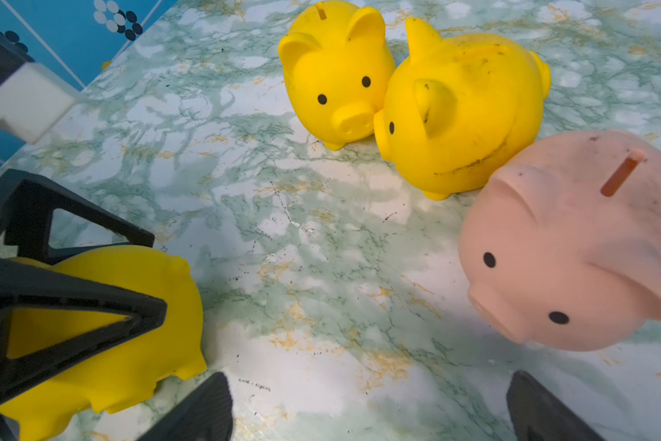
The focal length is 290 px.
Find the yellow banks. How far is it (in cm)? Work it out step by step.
Pixel: (335, 71)
Opposite edges: (286, 86), (393, 59)
Apparent size = √((393 - 286)² + (86 - 59)²) = 110 px
Physical size ≈ 8.9 cm
Depth = focal length · physical size / apparent size = 290 · 8.9 / 110 = 23.5 cm
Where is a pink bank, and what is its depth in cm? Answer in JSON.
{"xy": [578, 240], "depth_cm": 12.1}
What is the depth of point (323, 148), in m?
0.303
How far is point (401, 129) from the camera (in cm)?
19.0
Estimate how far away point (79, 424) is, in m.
0.226
